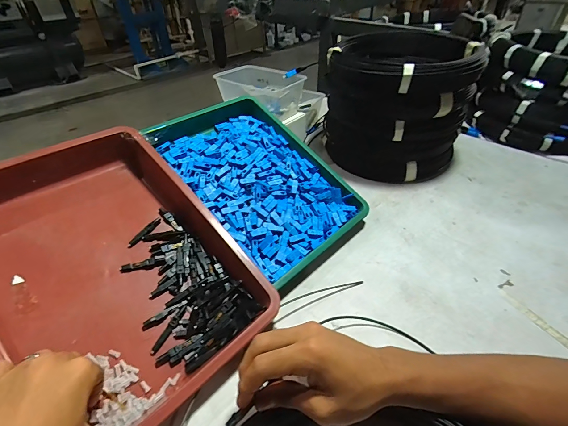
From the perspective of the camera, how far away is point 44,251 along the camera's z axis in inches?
14.44

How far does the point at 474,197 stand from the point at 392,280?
0.256 meters

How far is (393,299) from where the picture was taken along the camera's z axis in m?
0.396

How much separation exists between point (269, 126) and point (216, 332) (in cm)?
36.8

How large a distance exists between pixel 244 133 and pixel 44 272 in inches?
13.99

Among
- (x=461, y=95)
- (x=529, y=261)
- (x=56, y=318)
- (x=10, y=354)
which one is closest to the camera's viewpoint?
(x=10, y=354)

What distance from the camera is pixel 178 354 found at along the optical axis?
337 millimetres

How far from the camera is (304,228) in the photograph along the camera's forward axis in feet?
1.532

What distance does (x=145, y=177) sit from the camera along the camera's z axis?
0.450 meters

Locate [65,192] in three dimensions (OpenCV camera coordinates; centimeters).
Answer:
(-29.5, -2.7, 41.1)

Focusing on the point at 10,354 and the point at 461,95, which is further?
the point at 461,95

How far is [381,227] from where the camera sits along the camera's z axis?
19.65 inches

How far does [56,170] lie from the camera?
413 millimetres

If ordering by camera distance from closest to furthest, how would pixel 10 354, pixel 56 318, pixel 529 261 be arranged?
pixel 10 354
pixel 56 318
pixel 529 261

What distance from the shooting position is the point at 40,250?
36.6 cm

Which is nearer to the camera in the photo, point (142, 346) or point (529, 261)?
point (142, 346)

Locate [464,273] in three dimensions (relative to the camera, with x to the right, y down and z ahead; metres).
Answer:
(0.248, 0.084, 0.419)

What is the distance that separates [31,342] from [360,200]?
451mm

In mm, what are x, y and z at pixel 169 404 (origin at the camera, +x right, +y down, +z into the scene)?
(-109, 183, 290)

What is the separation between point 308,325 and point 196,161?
1.046ft

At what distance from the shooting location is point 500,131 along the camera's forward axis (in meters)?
0.677

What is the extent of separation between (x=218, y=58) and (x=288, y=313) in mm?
1773

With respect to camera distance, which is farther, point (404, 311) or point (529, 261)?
point (529, 261)
